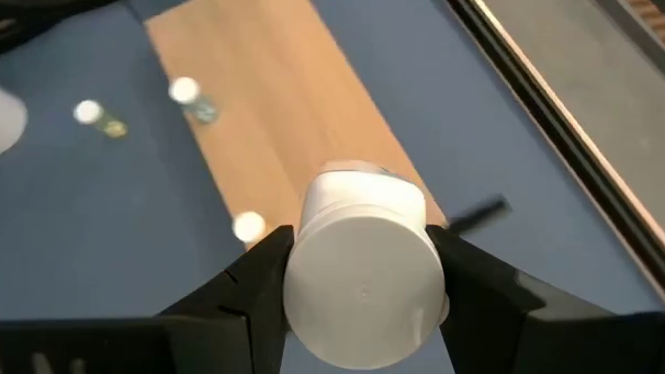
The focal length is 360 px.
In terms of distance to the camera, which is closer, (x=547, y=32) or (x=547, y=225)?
(x=547, y=225)

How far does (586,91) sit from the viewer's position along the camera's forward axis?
1314 mm

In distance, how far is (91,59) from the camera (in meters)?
0.495

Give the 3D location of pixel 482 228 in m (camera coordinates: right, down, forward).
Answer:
(0.172, 0.048, 0.411)

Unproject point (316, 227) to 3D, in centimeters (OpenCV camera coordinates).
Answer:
(-0.4, 1.0, 8.6)

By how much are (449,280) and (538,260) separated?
0.376 metres

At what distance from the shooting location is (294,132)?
40.6 centimetres

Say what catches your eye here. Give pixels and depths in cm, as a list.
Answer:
- bottle [362,268]: 8.5 cm

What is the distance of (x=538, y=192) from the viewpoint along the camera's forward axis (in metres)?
0.418

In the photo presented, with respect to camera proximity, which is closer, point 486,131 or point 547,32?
point 486,131

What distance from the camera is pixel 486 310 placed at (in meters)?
0.072

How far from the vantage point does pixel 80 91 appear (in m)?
0.484

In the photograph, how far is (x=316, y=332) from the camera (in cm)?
8.7

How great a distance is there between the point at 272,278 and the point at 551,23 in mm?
1715

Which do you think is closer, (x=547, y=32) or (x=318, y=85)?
(x=318, y=85)

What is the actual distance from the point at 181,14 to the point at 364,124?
0.278 m

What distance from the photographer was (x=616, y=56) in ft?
4.412

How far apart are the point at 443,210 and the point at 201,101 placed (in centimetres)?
29.2
